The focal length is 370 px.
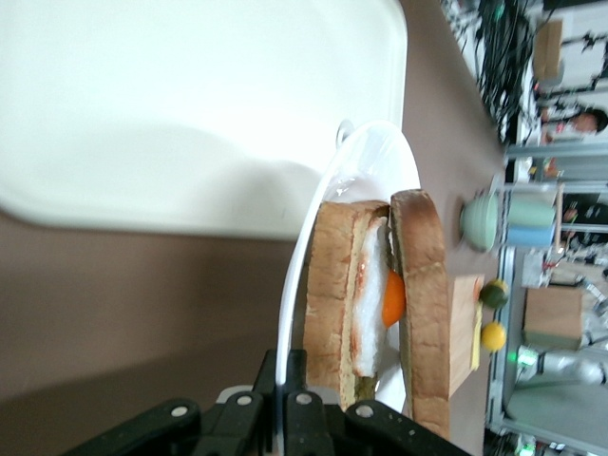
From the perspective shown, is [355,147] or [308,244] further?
[355,147]

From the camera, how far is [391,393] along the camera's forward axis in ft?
0.732

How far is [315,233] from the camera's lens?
6.31 inches

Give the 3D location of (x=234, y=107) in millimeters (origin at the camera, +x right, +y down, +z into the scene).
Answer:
(-45, -75, 223)

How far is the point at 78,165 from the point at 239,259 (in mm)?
109

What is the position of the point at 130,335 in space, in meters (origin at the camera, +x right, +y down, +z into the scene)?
(-0.086, 0.051, 0.178)

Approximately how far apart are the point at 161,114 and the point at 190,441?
147 mm

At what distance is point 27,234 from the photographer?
0.463 ft

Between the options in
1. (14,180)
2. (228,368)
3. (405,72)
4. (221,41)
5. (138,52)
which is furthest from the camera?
(405,72)

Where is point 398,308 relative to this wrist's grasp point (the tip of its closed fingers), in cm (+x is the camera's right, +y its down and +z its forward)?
(5.8, -2.2, 2.8)

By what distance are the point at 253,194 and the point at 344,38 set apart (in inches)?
7.20

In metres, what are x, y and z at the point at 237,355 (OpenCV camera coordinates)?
(-0.046, 0.080, 0.238)

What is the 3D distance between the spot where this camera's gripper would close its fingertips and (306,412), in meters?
0.056

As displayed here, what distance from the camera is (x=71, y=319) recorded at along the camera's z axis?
0.511ft

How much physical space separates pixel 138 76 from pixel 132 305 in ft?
0.359

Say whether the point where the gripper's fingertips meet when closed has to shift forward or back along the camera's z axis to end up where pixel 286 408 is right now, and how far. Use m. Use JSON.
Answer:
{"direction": "back", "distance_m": 0.052}

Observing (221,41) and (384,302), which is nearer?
(384,302)

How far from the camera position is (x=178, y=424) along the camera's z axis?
10.4 cm

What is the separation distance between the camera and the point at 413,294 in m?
0.174

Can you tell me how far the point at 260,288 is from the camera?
0.255 m

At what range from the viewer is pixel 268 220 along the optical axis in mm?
254

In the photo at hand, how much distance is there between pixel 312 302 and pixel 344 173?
7.6cm

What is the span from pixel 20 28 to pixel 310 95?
0.621 feet

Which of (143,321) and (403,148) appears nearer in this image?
(143,321)

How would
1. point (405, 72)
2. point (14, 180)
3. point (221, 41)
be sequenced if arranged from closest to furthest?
point (14, 180) < point (221, 41) < point (405, 72)

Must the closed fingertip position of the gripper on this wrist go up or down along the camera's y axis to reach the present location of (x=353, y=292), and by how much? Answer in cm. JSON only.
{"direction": "up", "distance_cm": 3.5}

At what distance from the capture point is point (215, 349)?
22.3cm
